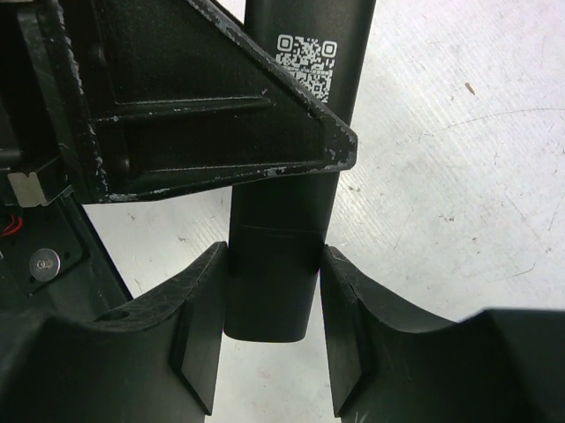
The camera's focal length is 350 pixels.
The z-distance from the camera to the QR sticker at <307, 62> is 10.8 centimetres.
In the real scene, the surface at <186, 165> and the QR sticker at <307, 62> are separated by 5.0 centimetres, point to point.
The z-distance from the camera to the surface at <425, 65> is 29.9 centimetres.
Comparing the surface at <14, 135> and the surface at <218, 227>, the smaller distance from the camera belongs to the surface at <14, 135>.
